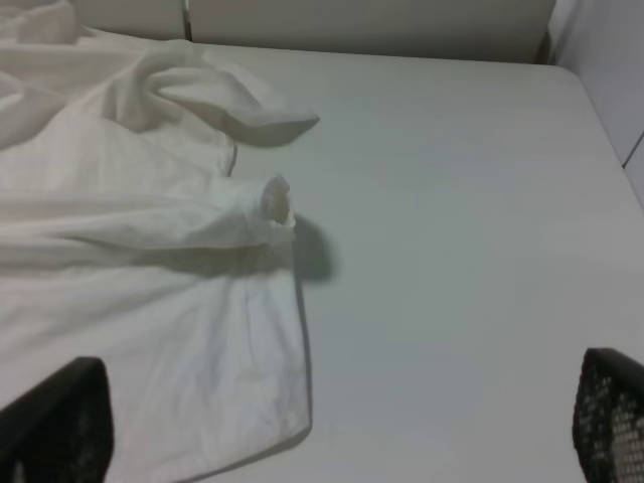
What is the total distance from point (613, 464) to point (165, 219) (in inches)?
14.37

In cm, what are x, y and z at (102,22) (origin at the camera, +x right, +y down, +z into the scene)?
(-23.2, -23.7, 65.3)

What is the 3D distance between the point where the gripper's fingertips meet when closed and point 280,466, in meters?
0.26

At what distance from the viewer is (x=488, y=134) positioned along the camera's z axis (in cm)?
58.2

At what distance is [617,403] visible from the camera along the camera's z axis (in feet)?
0.34

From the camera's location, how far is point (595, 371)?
112 millimetres

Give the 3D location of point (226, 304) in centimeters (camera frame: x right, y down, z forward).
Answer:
(-6.5, 4.2, 42.7)

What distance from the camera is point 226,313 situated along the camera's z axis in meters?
0.42

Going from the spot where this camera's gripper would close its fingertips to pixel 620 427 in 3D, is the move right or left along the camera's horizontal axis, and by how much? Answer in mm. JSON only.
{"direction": "right", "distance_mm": 47}

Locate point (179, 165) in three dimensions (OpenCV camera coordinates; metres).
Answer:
(-0.118, -0.067, 0.511)

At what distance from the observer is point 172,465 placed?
36.0 cm

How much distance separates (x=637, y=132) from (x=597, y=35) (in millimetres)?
131

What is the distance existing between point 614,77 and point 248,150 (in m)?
0.35

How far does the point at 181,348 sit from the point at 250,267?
74 mm

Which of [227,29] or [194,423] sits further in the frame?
[227,29]

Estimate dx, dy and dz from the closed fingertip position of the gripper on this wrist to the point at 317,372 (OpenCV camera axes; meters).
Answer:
(-0.006, 0.054, 0.284)

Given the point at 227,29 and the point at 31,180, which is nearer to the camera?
the point at 31,180

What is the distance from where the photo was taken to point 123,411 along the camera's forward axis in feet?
1.25

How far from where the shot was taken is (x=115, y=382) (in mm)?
387

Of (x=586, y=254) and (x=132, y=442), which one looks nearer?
(x=132, y=442)

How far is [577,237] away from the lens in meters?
0.50

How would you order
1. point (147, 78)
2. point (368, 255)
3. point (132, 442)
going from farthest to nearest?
point (147, 78), point (368, 255), point (132, 442)

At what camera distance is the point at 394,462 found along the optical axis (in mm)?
367

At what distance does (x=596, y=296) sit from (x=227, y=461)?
0.956 feet

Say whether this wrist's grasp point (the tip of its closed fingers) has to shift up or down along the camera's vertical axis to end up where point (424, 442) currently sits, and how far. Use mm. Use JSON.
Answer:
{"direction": "down", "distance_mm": 90}

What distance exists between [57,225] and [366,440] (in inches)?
10.79

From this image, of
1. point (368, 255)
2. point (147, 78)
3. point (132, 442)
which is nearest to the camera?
point (132, 442)
